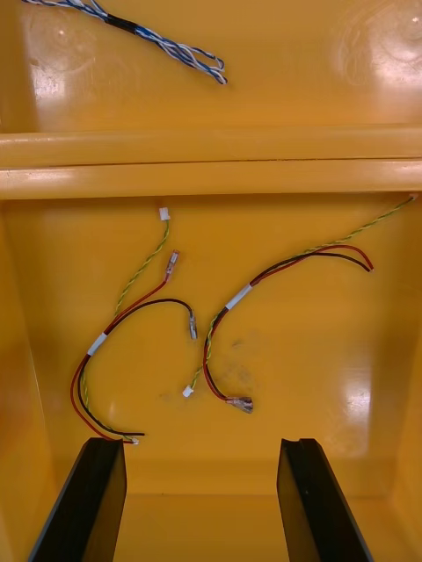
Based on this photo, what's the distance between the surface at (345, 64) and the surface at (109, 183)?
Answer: 0.158 m.
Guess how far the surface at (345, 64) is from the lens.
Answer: 0.204 m.
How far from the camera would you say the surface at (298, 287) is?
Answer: 0.248 m.
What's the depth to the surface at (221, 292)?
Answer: 0.250 m.
